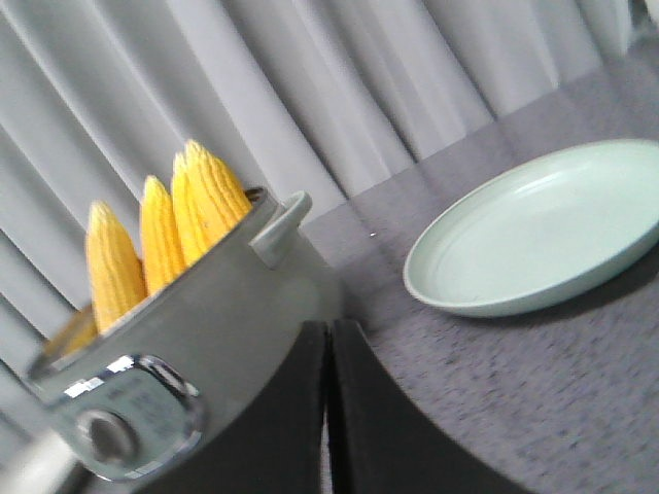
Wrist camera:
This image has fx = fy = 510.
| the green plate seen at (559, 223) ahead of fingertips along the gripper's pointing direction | 24.6 cm |
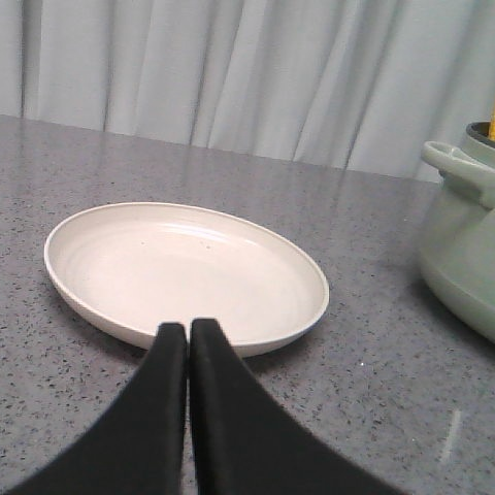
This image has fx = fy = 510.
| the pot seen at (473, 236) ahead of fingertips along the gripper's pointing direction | 21.9 cm |
